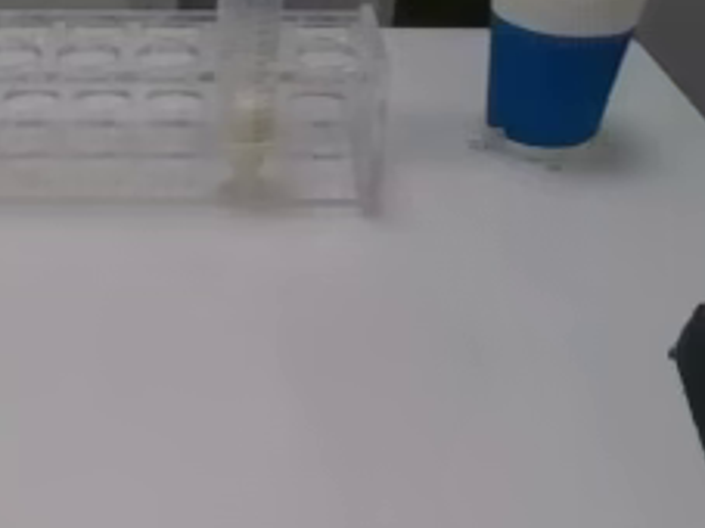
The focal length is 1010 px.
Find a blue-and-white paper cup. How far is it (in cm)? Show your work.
Position in the image: (566, 23)
Opposite edges: (493, 47), (623, 50)
Apparent size = sqrt((623 - 493)**2 + (50 - 47)**2) = 130 px
True size ~ 6.2 cm
Distance = focal length * true size / apparent size = 1010 * 6.2 / 130 = 48.2 cm
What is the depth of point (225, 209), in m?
0.48
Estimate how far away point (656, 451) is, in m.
0.35
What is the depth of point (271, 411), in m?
0.37
